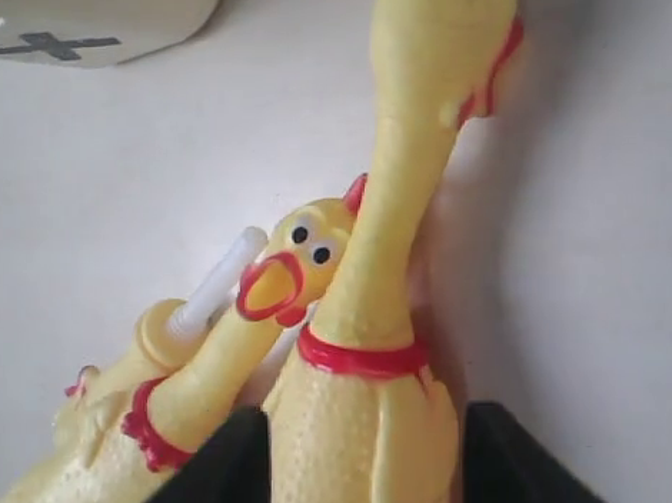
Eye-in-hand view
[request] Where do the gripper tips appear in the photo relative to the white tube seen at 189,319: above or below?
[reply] below
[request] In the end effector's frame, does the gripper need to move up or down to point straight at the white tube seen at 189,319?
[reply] down
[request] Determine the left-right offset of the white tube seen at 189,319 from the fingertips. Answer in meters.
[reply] left 0.086
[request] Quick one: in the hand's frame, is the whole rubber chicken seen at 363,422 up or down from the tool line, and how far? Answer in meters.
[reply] down 0.056
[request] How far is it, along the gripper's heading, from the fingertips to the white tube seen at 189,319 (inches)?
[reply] 8.6
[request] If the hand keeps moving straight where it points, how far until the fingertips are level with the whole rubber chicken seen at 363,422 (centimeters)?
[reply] 9.6
